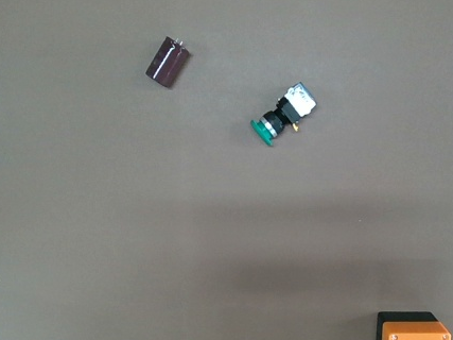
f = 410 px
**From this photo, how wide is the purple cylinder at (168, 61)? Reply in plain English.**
About 33 millimetres, judging by the image.

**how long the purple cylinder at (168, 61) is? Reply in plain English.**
Maybe 54 millimetres.

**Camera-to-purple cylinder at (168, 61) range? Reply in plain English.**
Maybe 481 millimetres.

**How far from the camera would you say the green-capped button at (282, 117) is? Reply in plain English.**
494 millimetres from the camera.

